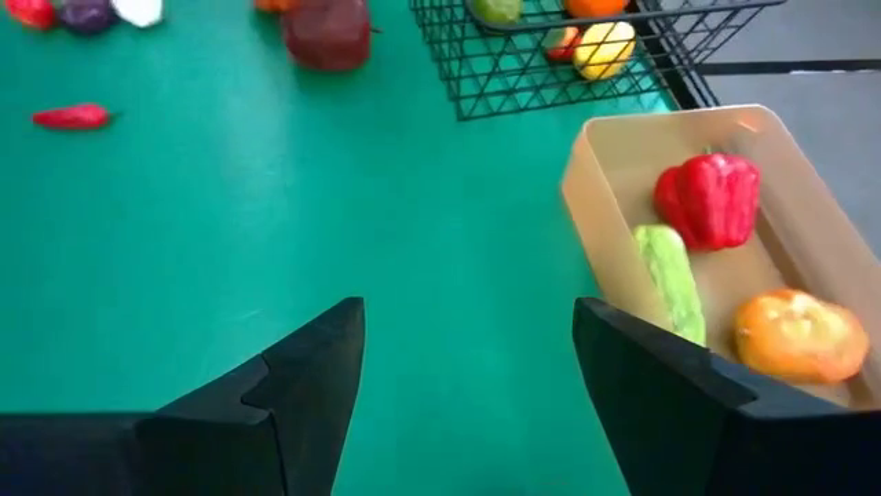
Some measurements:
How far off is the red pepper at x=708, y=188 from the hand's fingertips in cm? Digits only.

30.6

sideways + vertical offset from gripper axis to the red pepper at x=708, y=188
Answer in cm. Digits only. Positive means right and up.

(19.4, -2.3)

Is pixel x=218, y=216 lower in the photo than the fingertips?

no

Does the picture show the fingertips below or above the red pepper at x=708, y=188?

below

